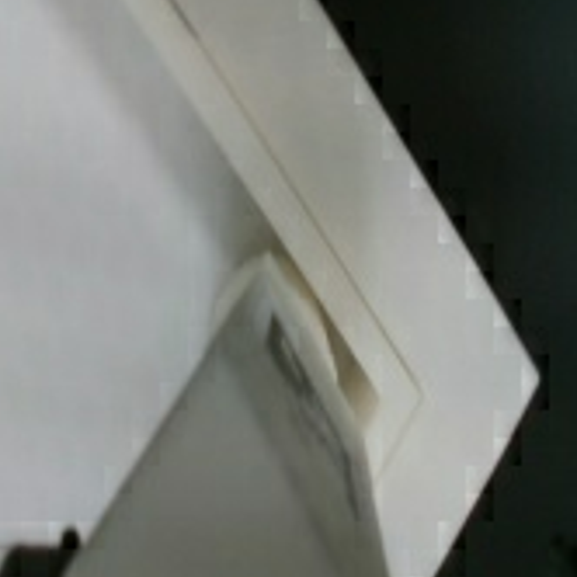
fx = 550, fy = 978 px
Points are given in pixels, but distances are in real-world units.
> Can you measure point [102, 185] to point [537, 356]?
123 millimeters
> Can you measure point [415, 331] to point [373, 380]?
11 millimeters
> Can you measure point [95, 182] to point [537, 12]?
118 millimeters
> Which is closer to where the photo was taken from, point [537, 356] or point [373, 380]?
point [373, 380]
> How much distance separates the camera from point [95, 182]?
141 millimeters
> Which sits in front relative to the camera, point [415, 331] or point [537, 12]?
point [415, 331]
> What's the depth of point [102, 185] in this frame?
141 millimeters
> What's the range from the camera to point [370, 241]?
122 millimeters
